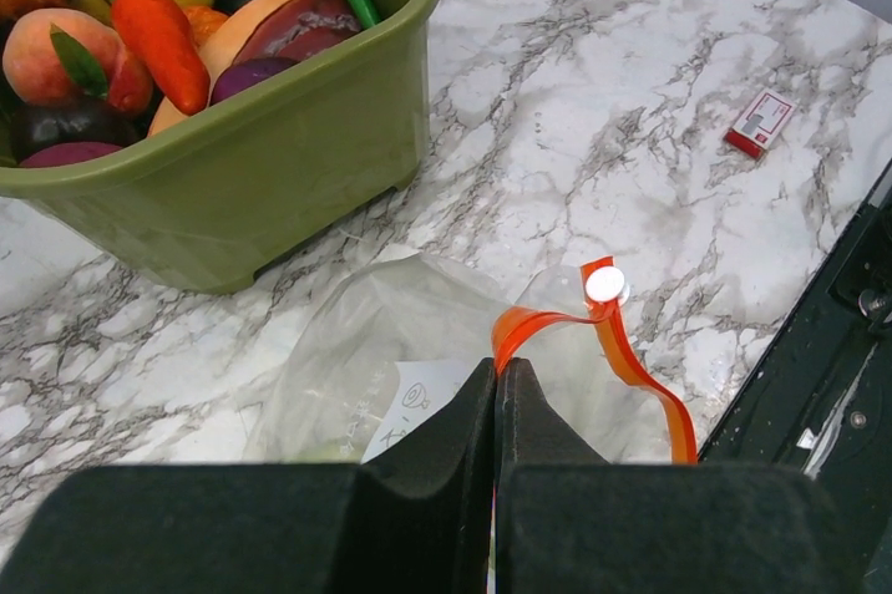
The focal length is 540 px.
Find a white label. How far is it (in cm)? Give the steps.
Position in the image: (763, 120)
Edges: (748, 106), (781, 128)
Size in pixels = sqrt((781 - 748)**2 + (128 - 106)**2) = 40 px
Real size ~ 3.6 cm
Depth = focal length * real size / size in pixels = 540 * 3.6 / 40 = 48.6 cm
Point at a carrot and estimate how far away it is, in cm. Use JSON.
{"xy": [161, 28], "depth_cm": 32.1}
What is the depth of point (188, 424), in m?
0.353
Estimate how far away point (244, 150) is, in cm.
28.0
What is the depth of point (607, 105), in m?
0.499
